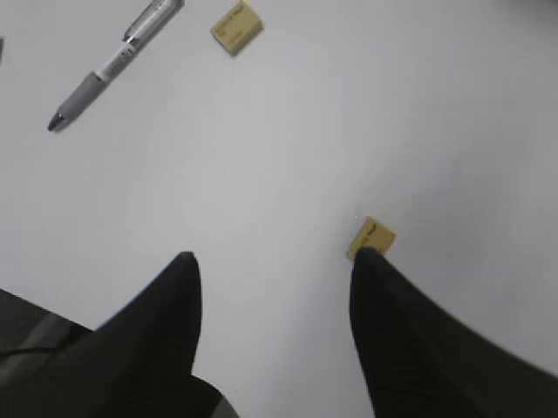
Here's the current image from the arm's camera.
### The pen near column 142, row 32: lateral and vertical shift needed to align the TCP?
1. 9 centimeters right / 5 centimeters down
2. 9 centimeters right / 5 centimeters up
3. 9 centimeters left / 5 centimeters down
4. 9 centimeters left / 5 centimeters up
4

### the eraser near column 375, row 235 less than 8 centimeters from the end effector fingertips
1. Yes
2. No
2

### Give the depth of the pen near column 142, row 32 relative to the camera.
1. 31 centimeters
2. 21 centimeters
3. 15 centimeters
1

